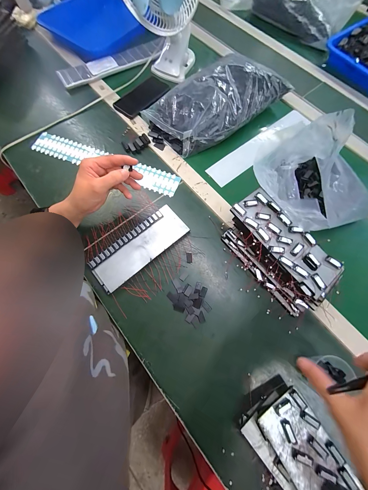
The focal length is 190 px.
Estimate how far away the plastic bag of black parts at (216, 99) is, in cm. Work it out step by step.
Edges: (164, 140), (264, 66)
True size ≈ 31.7 cm
Size in the image = √((264 - 164)² + (140 - 66)²) = 124 px
Distance from the camera = focal length × true size / size in the image = 190 × 31.7 / 124 = 48.6 cm
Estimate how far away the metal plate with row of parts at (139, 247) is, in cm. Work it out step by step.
Edges: (97, 280), (178, 216)
True size ≈ 21.6 cm
Size in the image = √((178 - 97)² + (280 - 216)²) = 103 px
Distance from the camera = focal length × true size / size in the image = 190 × 21.6 / 103 = 39.8 cm
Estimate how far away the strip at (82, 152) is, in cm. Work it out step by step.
Edges: (36, 140), (177, 188)
True size ≈ 37.4 cm
Size in the image = √((177 - 36)² + (188 - 140)²) = 149 px
Distance from the camera = focal length × true size / size in the image = 190 × 37.4 / 149 = 47.7 cm
